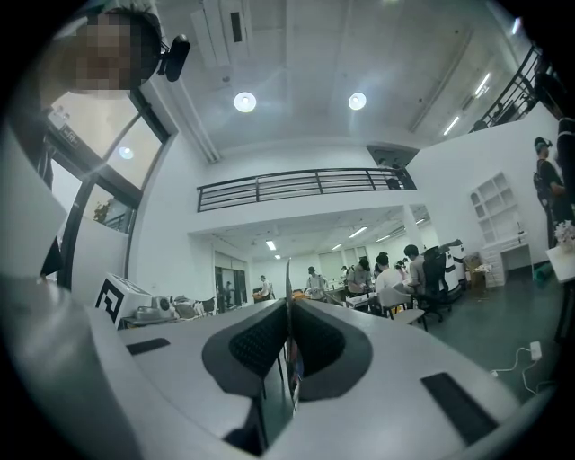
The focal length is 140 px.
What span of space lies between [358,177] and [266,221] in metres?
2.927

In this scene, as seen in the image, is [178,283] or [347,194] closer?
[178,283]

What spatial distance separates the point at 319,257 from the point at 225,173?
5.541 m

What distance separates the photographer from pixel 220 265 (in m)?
4.784

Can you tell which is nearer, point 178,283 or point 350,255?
point 178,283

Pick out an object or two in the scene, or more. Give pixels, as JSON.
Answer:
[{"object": "sachet", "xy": [289, 286]}]

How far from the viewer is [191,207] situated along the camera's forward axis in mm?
3094

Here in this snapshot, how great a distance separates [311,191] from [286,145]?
6.547 feet

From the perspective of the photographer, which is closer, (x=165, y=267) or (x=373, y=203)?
(x=165, y=267)

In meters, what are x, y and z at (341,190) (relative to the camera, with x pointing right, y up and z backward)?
(1.405, 1.151, -3.410)

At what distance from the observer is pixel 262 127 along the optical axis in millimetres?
3373

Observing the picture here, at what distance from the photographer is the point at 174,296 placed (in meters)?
2.093

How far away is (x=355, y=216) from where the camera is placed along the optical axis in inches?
160.10

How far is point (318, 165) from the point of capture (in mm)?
3767

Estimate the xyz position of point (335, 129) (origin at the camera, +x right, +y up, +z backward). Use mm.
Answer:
(1552, 3457, -3791)

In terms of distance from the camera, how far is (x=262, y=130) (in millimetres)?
3476

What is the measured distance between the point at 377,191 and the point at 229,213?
3.785 metres

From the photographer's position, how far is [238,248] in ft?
18.796
